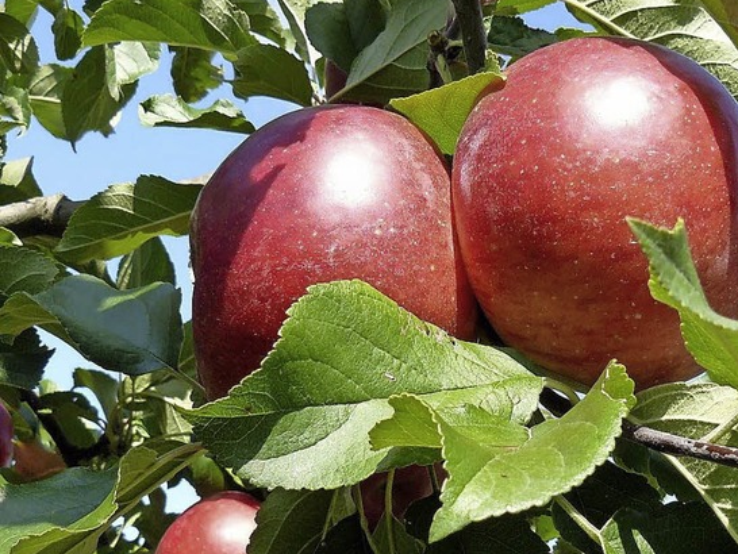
need width of the leaf seen at (x=345, y=389)
Measure in inches. Just the number. -> 1.6
How far are the ripe red apple seen at (x=585, y=195) and the leaf seen at (x=345, y=389) from each other (inches)? Just the number. -> 3.1
What's the distance from my viewpoint to the ripe red apple seen at (x=585, y=195) (inches)? Just the number. -> 15.3
